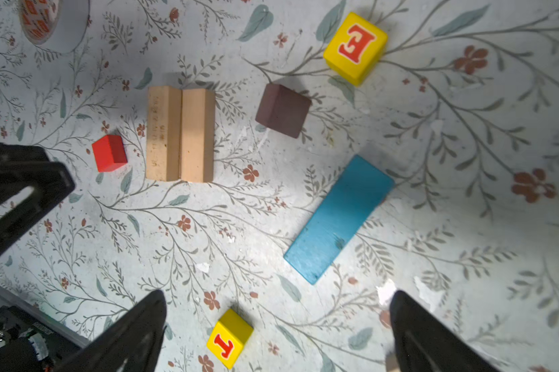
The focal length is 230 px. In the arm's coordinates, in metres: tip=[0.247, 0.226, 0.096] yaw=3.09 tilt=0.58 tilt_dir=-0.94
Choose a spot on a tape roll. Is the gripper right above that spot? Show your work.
Tape roll: at (65, 0)
Where the gripper would land: (315, 247)
Gap right in the image ~ -0.263 m
Gap up in the image ~ 0.218 m
Image right, in the arm's axes = (cos(yaw), sin(yaw)) = (cos(3.09), sin(3.09)) = (-0.999, 0.052)
Image up, in the arm's axes = (-sin(yaw), cos(yaw)) = (-0.052, -0.999)
Move = gap right * image right + gap up * image up = -0.263 * (-0.999, 0.052) + 0.218 * (-0.052, -0.999) = (0.251, -0.231) m
Goal = tip + move = (0.247, 0.226) + (0.251, -0.231) = (0.498, -0.005) m
Distance to move = sqrt(0.251**2 + (-0.231)**2) = 0.341 m
Lined up (within 0.02 m)? 0.341 >= 0.02, so no
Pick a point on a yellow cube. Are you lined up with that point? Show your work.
Yellow cube: at (354, 52)
Where the gripper would land: (315, 247)
Gap right in the image ~ 0.026 m
Gap up in the image ~ 0.119 m
Image right, in the arm's axes = (cos(yaw), sin(yaw)) = (cos(3.09), sin(3.09)) = (-0.999, 0.052)
Image up, in the arm's axes = (-sin(yaw), cos(yaw)) = (-0.052, -0.999)
Move = gap right * image right + gap up * image up = 0.026 * (-0.999, 0.052) + 0.119 * (-0.052, -0.999) = (-0.032, -0.118) m
Goal = tip + move = (0.247, 0.226) + (-0.032, -0.118) = (0.215, 0.108) m
Distance to move = sqrt((-0.032)**2 + (-0.118)**2) = 0.122 m
Lined up (within 0.02 m)? 0.122 >= 0.02, so no
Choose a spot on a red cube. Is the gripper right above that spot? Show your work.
Red cube: at (109, 154)
Where the gripper would land: (315, 247)
Gap right in the image ~ -0.215 m
Gap up in the image ~ 0.066 m
Image right, in the arm's axes = (cos(yaw), sin(yaw)) = (cos(3.09), sin(3.09)) = (-0.999, 0.052)
Image up, in the arm's axes = (-sin(yaw), cos(yaw)) = (-0.052, -0.999)
Move = gap right * image right + gap up * image up = -0.215 * (-0.999, 0.052) + 0.066 * (-0.052, -0.999) = (0.211, -0.077) m
Goal = tip + move = (0.247, 0.226) + (0.211, -0.077) = (0.458, 0.149) m
Distance to move = sqrt(0.211**2 + (-0.077)**2) = 0.225 m
Lined up (within 0.02 m)? 0.225 >= 0.02, so no
